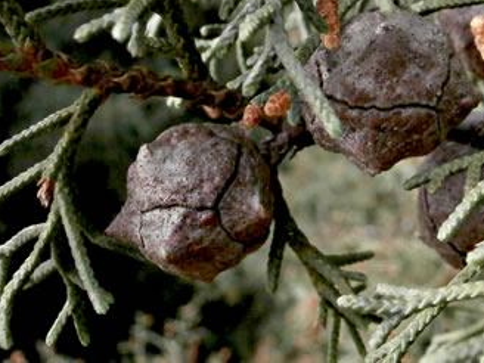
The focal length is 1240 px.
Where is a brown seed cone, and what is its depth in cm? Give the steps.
Location: (390, 89)
Opposite edges: (331, 149), (444, 34)
Apparent span = √((444 - 331)² + (149 - 34)²) = 161 px
Actual span ≈ 2.4 cm
Depth = focal length × actual span / apparent span = 1240 × 2.4 / 161 = 18.5 cm
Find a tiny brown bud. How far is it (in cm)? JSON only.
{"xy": [329, 19], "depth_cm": 17.8}
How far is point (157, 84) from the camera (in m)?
0.190
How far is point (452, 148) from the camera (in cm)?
20.9
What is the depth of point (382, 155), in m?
0.182
